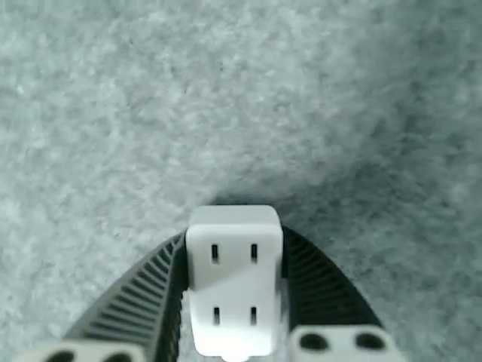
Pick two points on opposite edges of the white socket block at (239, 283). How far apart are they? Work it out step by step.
True size: about 2.9 cm
Opposite edges: (188, 283), (279, 283)
Size in pixels = 279 - 188 = 91 px
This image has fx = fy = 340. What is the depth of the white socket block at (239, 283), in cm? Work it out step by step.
Depth = focal length * true size / size in pixels = 340 * 2.9 / 91 = 10.8 cm
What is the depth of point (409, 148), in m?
0.12
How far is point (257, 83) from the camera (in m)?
0.12
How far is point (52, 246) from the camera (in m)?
0.14
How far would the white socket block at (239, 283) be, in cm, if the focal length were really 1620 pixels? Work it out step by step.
Depth = focal length * true size / size in pixels = 1620 * 2.9 / 91 = 51.6 cm
